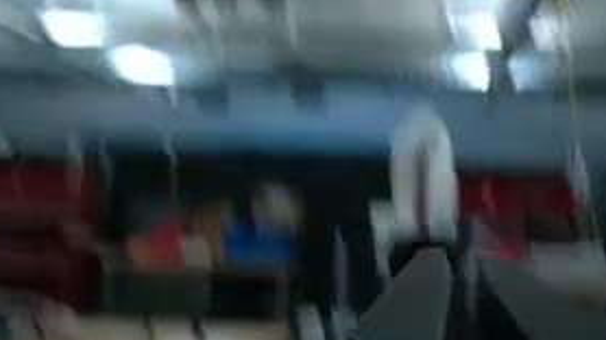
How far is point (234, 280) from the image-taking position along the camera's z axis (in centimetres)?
467.5

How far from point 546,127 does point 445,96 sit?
75.8 cm

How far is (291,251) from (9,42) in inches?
96.09

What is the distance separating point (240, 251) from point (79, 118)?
1544 millimetres

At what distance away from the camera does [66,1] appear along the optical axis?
15.942ft

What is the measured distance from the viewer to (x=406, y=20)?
4597mm

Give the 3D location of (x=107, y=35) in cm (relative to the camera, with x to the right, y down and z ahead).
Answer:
(-133.9, -93.6, 515.5)

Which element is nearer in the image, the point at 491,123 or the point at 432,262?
the point at 432,262

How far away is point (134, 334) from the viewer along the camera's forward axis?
2.804 m

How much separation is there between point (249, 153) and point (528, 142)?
2.010 meters

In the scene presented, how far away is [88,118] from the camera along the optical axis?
17.609ft

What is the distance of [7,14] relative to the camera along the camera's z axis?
15.981 feet

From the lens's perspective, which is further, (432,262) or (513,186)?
(513,186)

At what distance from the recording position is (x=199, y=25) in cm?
493.2

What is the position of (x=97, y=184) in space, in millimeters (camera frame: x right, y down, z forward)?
(-1437, 103, 5252)

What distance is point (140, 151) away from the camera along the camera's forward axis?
528.6 cm

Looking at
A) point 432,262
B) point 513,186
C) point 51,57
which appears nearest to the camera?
point 432,262

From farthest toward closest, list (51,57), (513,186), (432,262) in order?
(51,57), (513,186), (432,262)

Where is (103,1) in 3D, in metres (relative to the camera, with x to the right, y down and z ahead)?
(-1.272, -1.096, 4.790)

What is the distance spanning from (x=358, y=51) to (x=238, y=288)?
1.842m

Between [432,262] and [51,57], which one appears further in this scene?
[51,57]

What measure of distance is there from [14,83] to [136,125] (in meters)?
0.955

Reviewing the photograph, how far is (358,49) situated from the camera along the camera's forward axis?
5.031 metres
